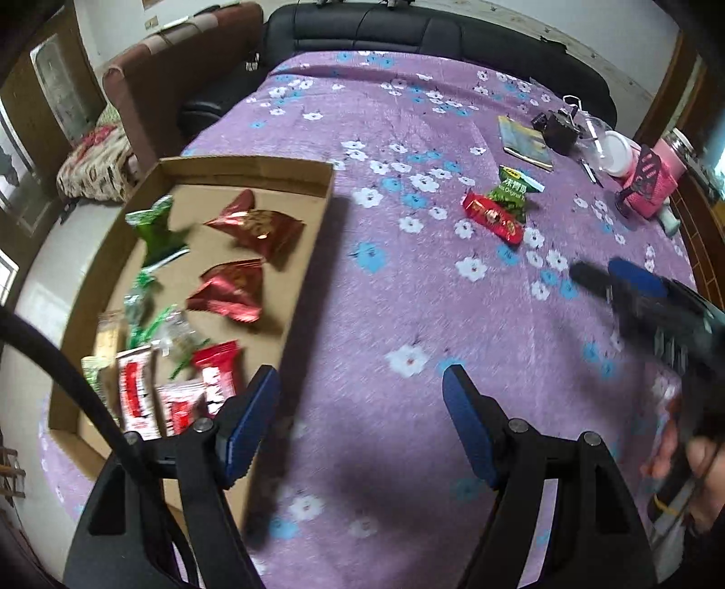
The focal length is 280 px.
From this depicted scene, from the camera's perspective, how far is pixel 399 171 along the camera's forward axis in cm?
26.0

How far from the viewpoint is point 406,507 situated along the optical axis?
0.467 ft

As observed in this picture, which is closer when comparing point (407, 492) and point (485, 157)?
point (407, 492)

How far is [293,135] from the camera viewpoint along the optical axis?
0.946 ft

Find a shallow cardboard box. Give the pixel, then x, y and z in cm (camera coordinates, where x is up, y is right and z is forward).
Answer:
(254, 165), at (12.2, -9.7, 22.2)

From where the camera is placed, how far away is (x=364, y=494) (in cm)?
14.7

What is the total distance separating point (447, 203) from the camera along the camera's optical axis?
24.8 centimetres

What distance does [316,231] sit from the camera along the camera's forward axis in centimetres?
18.7

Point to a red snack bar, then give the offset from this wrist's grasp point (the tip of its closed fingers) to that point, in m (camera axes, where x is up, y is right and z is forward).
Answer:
(493, 219), offset (0.107, 0.121, 0.095)

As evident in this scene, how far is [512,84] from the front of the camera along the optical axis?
0.34 m

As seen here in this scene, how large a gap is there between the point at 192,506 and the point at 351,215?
0.23m

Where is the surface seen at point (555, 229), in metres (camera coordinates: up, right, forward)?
(0.074, 0.213, 0.242)

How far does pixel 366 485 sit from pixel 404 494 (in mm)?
26

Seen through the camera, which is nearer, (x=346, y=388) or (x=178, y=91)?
(x=346, y=388)

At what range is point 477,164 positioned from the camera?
0.918 feet

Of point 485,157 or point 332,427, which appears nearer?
point 332,427

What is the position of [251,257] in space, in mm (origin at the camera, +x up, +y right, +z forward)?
(33, -88, 212)

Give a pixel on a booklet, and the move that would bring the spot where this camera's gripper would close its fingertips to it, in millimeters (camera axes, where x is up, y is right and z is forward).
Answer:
(525, 142), offset (261, 242, 176)

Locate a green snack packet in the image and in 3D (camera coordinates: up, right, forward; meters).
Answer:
(512, 193), at (0.099, 0.143, 0.221)

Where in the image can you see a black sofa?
(431, 32)

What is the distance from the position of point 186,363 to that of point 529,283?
280 millimetres

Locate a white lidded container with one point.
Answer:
[616, 151]

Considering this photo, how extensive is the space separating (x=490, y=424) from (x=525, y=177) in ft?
0.83
